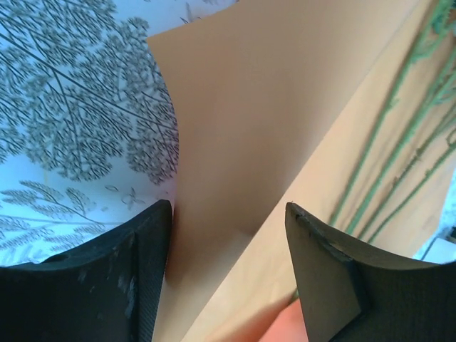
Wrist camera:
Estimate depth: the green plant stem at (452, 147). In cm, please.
It's roughly 42.5 centimetres from the lens.
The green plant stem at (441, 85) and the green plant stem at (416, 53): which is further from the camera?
the green plant stem at (441, 85)
